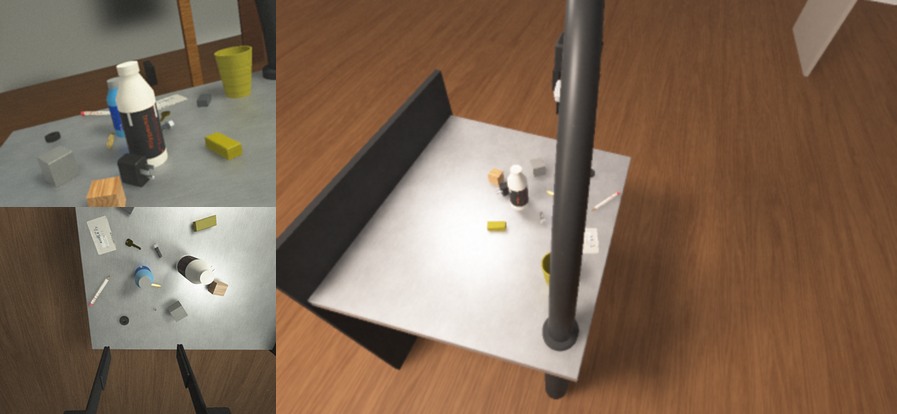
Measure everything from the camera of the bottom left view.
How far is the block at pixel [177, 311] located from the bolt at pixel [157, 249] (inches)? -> 7.5in
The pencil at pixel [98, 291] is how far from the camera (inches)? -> 19.3in
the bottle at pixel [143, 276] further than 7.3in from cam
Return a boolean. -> True
